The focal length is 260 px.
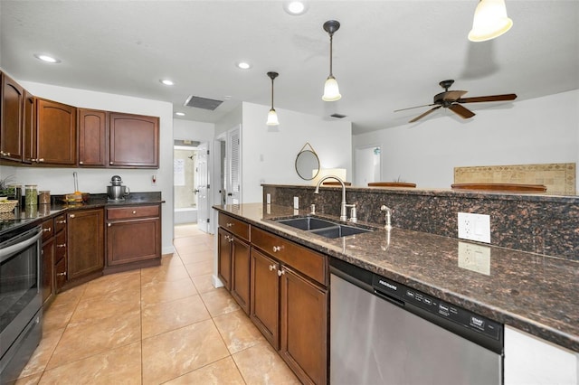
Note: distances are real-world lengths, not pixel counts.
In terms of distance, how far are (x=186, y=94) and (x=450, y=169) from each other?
16.2ft

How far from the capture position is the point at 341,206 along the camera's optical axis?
1920mm

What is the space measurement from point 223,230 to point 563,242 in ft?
7.49

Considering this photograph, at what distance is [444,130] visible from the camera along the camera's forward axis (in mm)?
5113

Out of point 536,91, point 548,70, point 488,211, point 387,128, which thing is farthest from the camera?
point 387,128

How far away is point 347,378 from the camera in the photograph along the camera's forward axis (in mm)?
1097

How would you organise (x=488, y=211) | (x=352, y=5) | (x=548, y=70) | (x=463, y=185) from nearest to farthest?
(x=488, y=211) → (x=352, y=5) → (x=463, y=185) → (x=548, y=70)

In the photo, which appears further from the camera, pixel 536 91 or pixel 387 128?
pixel 387 128

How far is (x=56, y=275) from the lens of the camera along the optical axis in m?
2.50

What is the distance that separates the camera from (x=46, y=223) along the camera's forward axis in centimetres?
223

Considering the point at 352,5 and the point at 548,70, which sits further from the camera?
the point at 548,70

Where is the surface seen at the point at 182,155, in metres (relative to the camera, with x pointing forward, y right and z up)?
(7.64, -3.20, 1.09)

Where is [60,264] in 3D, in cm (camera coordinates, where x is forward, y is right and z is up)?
(258, -231, -73)

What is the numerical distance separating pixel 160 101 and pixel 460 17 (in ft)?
12.6

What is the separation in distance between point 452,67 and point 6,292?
425 cm

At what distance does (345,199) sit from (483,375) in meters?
1.29

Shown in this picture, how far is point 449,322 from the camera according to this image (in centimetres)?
73

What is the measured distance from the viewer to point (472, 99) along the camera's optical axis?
3.03 meters

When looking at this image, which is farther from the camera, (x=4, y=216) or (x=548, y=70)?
(x=548, y=70)

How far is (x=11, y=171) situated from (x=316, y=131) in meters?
4.36

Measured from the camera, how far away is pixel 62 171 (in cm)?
339

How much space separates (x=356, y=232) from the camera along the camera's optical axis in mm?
1686

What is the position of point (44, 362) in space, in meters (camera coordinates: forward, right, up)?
(1.66, -1.59, -1.10)
